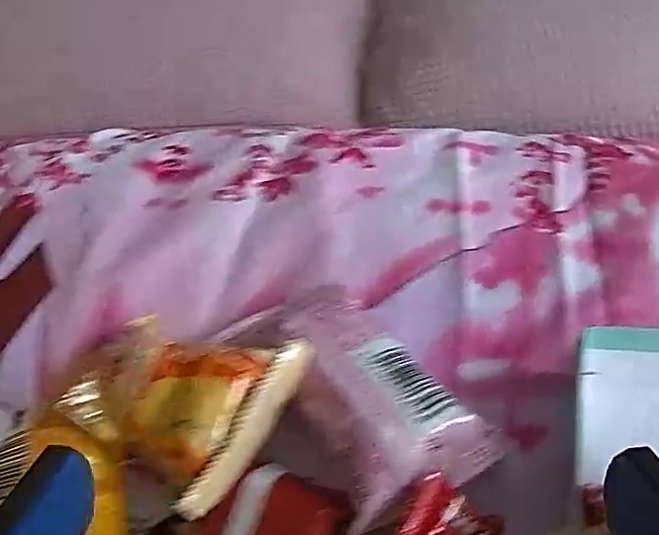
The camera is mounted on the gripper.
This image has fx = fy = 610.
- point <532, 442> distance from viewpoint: 21.8 cm
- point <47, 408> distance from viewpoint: 17.8 cm
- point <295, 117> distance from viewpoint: 41.3 cm
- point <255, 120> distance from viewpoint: 40.5 cm
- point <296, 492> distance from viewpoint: 19.6 cm
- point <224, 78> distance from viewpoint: 43.3 cm
